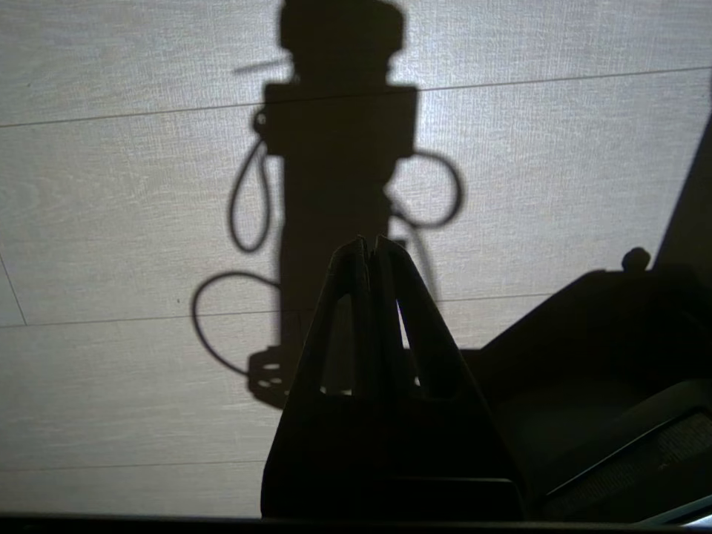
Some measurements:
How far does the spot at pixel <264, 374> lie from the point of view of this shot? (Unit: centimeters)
around 50.8 cm

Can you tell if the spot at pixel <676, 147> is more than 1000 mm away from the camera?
no

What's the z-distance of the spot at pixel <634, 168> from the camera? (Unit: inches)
around 17.2 in

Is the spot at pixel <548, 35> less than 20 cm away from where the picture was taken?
no

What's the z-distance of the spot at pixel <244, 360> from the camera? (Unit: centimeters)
around 50.0 cm

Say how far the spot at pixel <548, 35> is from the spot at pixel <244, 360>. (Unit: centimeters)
around 40.4 cm

